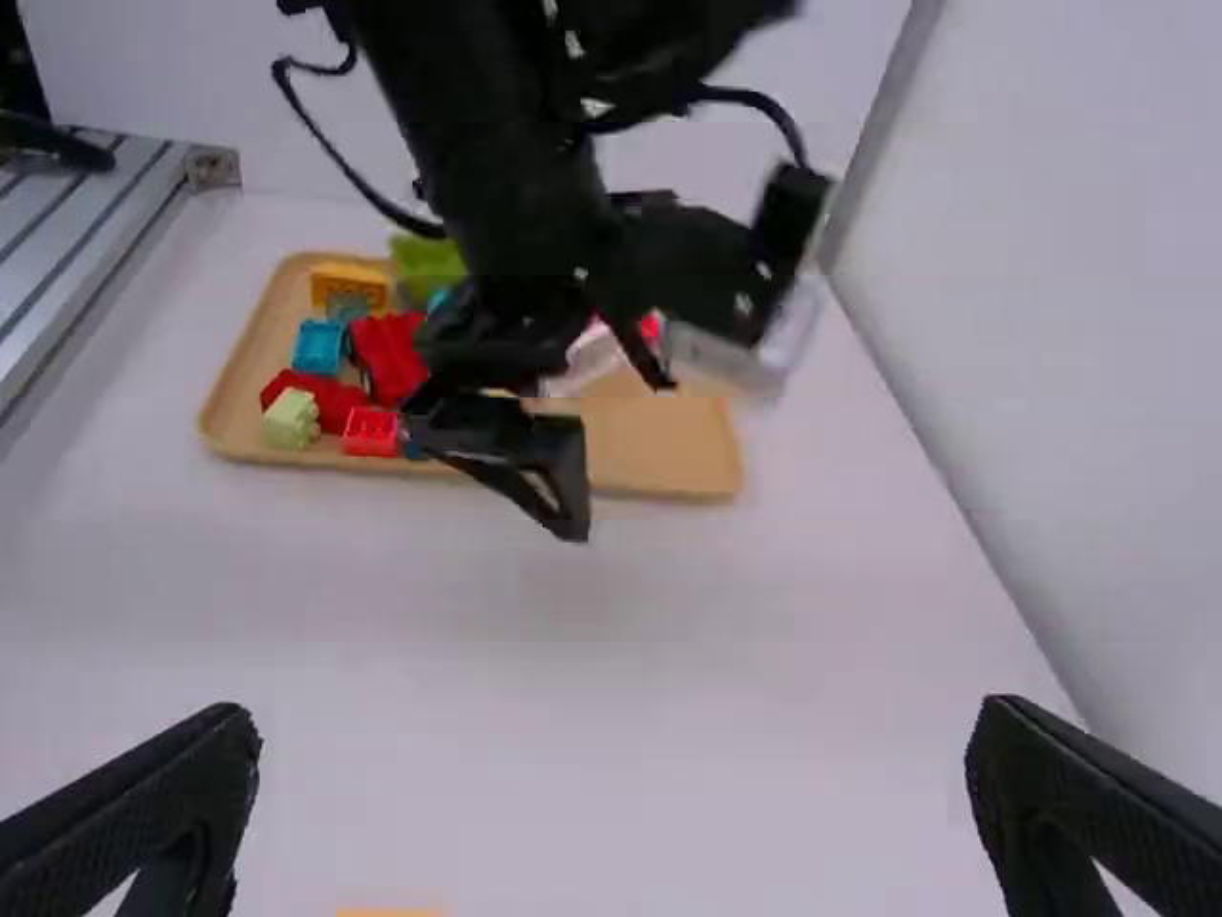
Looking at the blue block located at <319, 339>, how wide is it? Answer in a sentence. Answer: I'd put it at 3.4 cm.
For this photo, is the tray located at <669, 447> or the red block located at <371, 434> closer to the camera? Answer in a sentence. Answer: It looks like the red block is nearer.
